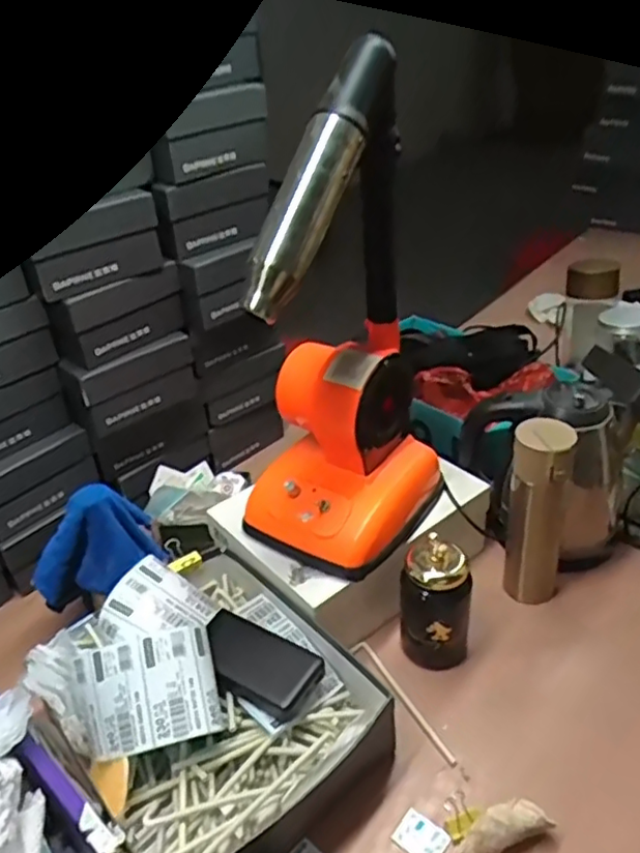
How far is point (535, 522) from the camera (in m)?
0.765
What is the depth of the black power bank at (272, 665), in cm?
70.6
